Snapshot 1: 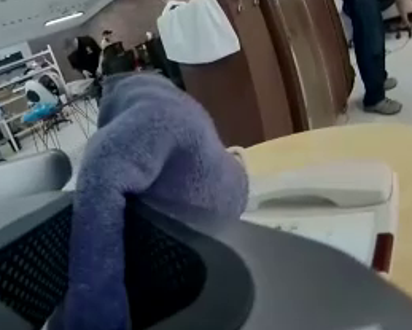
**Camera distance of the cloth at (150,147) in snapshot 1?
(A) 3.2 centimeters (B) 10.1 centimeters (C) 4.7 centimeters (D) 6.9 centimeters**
B

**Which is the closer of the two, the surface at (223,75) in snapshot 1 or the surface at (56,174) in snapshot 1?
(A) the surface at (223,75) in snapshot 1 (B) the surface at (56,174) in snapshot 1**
B

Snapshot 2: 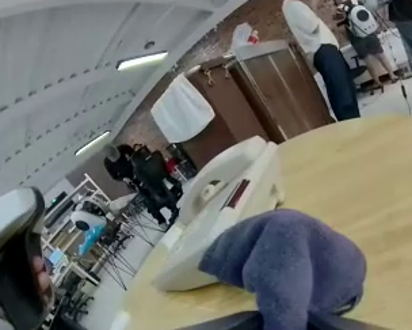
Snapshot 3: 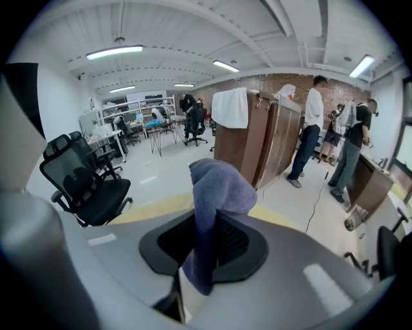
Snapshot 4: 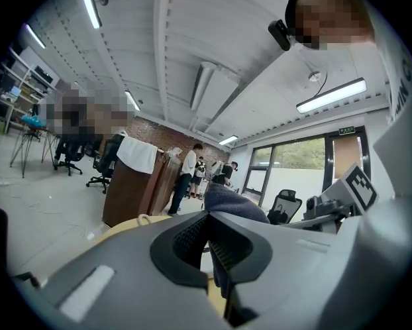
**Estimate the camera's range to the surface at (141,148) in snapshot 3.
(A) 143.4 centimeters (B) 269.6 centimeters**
B

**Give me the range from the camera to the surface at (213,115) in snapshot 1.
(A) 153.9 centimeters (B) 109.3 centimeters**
B

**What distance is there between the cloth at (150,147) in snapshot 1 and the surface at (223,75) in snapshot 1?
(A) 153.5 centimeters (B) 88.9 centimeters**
B

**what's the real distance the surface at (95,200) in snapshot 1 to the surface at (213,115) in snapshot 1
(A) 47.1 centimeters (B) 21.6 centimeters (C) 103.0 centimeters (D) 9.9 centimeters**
C

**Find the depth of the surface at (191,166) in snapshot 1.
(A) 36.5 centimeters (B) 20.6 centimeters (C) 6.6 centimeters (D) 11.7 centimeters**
D

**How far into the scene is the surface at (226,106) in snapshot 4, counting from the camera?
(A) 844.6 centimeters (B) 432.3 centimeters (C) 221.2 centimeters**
C

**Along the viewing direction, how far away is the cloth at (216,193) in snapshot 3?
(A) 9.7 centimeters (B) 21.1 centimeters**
A

